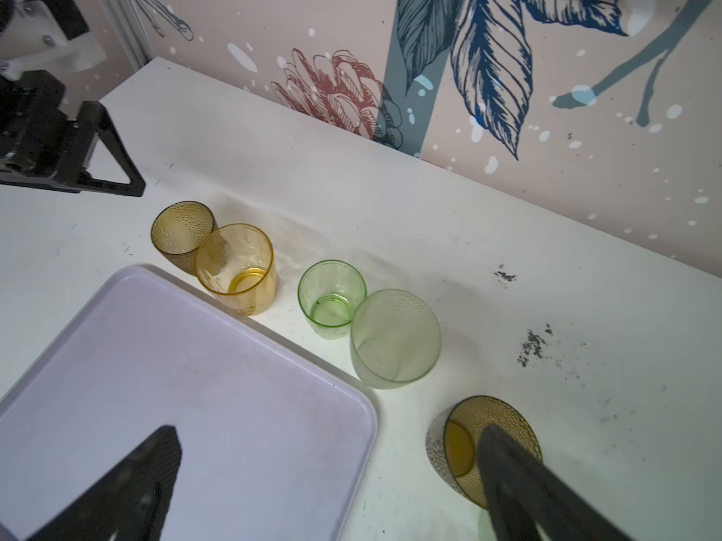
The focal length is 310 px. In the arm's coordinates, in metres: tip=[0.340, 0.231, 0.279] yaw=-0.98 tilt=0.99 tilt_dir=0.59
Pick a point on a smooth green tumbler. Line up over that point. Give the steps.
Smooth green tumbler: at (332, 290)
Where the gripper would land: (329, 450)
Gap right in the image ≈ 0.005 m
Gap up in the image ≈ 0.170 m
Image right, in the arm's axes = (cos(yaw), sin(yaw)) = (cos(-0.98), sin(-0.98)) = (0.557, -0.830)
Image up, in the arm's axes = (-sin(yaw), cos(yaw)) = (0.830, 0.557)
Move = gap right × image right + gap up × image up = 0.005 × (0.557, -0.830) + 0.170 × (0.830, 0.557) = (0.144, 0.091) m
Target = tip + move = (0.340, 0.231) + (0.144, 0.091) = (0.484, 0.322) m
Length of the move = √(0.144² + 0.091²) = 0.170 m
Already lined up (within 0.02 m)? 0.170 ≥ 0.02, so no
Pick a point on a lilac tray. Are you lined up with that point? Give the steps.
Lilac tray: at (151, 359)
Where the gripper would land: (329, 450)
Gap right in the image ≈ -0.211 m
Gap up in the image ≈ 0.091 m
Image right, in the arm's axes = (cos(yaw), sin(yaw)) = (cos(-0.98), sin(-0.98)) = (0.557, -0.830)
Image up, in the arm's axes = (-sin(yaw), cos(yaw)) = (0.830, 0.557)
Move = gap right × image right + gap up × image up = -0.211 × (0.557, -0.830) + 0.091 × (0.830, 0.557) = (-0.042, 0.226) m
Target = tip + move = (0.340, 0.231) + (-0.042, 0.226) = (0.298, 0.457) m
Length of the move = √((-0.042)² + 0.226²) = 0.230 m
Lined up (within 0.02 m)? 0.230 ≥ 0.02, so no
